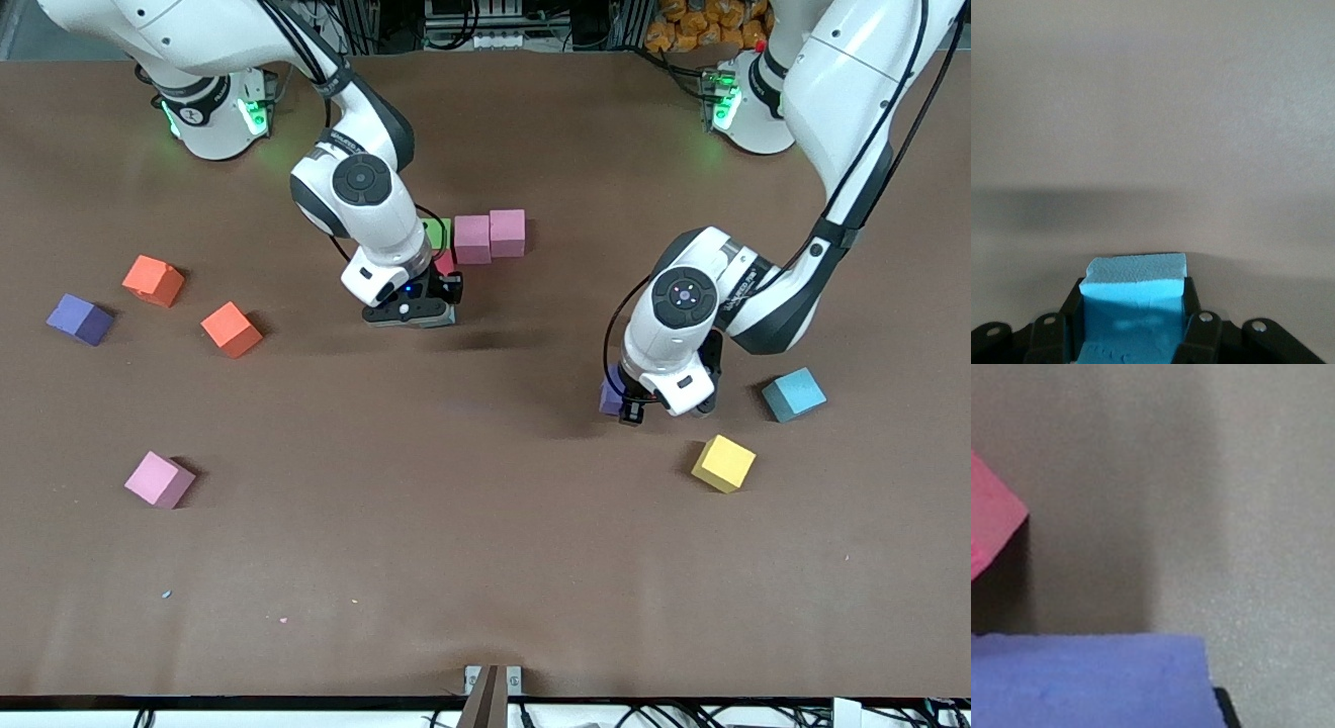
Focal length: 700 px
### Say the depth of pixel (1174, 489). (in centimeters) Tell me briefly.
That's 19.5 centimetres.

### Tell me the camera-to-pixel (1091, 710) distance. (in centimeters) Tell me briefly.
Estimated at 12.7 centimetres.

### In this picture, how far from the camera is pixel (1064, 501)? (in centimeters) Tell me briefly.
It's roughly 19.3 centimetres from the lens.

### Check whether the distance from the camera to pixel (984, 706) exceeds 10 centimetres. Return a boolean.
true

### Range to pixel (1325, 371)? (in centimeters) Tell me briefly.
Around 18.9 centimetres.

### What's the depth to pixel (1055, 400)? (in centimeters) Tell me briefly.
Its depth is about 18.7 centimetres.

